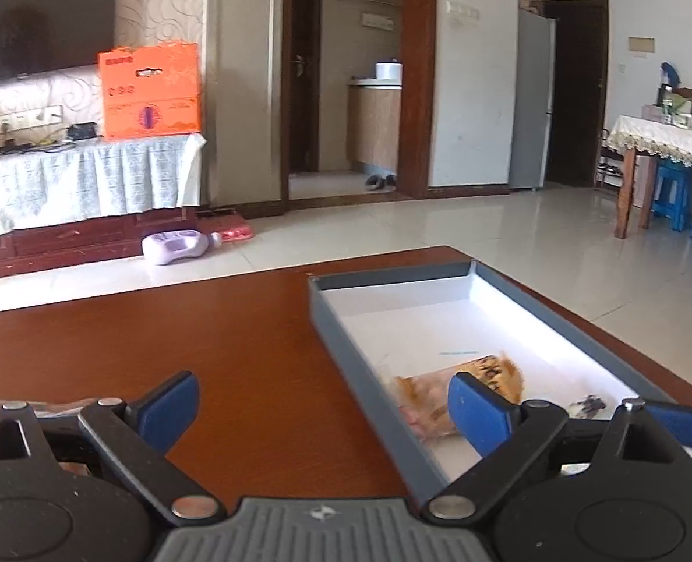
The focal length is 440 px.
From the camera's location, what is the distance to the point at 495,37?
2652 mm

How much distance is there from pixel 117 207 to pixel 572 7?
192.49 inches

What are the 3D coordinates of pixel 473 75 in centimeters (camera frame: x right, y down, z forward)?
(90.0, -141.5, 268.6)

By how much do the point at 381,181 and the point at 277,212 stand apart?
1076 millimetres

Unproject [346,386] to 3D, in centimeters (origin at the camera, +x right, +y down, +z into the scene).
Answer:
(0.1, 7.3, 29.5)

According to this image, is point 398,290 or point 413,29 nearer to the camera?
point 398,290

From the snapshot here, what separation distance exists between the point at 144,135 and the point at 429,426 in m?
1.73

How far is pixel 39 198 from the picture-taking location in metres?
1.43

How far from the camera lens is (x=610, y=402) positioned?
0.856ft

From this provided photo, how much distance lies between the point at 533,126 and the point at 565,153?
4.219 ft

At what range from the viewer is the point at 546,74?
10.079 ft

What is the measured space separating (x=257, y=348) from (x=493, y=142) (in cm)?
310.1

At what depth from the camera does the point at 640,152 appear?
2201 millimetres

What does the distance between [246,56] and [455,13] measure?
1.48m

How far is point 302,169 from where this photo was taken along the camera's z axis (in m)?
3.68

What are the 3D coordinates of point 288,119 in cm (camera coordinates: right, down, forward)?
(-30.4, -86.4, 220.7)

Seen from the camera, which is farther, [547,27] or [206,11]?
[547,27]

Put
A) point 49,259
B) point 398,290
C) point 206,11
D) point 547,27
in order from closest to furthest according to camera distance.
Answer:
point 398,290, point 49,259, point 206,11, point 547,27

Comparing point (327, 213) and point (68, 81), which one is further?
point (327, 213)

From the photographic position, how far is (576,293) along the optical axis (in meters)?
1.61

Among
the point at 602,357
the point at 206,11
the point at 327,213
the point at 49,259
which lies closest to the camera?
the point at 602,357

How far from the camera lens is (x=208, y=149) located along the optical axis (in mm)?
2065

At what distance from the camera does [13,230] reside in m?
1.42
